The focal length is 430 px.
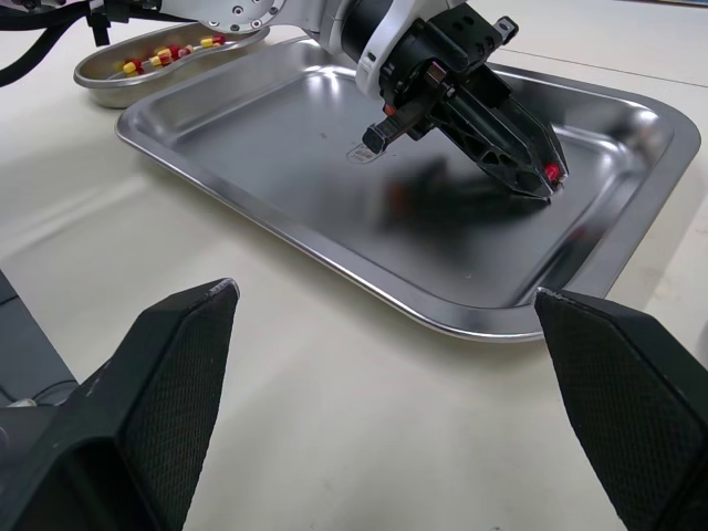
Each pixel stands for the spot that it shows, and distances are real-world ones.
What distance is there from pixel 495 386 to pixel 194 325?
0.112m

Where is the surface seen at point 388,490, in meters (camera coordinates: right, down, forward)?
(0.010, 0.068, 0.131)

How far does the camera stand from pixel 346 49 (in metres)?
0.241

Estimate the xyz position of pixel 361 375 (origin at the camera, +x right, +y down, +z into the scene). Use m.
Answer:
(0.002, 0.040, 0.159)

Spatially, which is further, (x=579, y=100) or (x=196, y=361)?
(x=579, y=100)

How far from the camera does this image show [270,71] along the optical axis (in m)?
0.346

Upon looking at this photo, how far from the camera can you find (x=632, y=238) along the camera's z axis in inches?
6.58

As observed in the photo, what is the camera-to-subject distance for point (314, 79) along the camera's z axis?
36.0 cm

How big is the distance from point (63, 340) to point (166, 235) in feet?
0.231

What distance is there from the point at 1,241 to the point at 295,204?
0.162 meters

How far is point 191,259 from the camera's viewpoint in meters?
0.212

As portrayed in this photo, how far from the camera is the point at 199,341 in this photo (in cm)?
7.8

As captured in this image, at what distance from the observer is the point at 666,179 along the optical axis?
195 mm

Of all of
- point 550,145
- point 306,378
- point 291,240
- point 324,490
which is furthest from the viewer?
point 550,145

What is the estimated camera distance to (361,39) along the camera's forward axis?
0.226 meters

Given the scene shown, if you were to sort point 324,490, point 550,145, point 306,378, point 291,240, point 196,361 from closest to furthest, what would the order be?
point 196,361 < point 324,490 < point 306,378 < point 291,240 < point 550,145

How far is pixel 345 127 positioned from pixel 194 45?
0.796 feet

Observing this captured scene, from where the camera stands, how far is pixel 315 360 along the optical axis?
165 mm

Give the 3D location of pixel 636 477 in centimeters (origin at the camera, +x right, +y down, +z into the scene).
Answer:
(4.4, 3.3, 6.7)

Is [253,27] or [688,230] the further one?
[253,27]

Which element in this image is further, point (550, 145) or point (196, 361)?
point (550, 145)

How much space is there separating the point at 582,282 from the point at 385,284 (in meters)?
0.071

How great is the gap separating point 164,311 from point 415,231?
0.507 feet
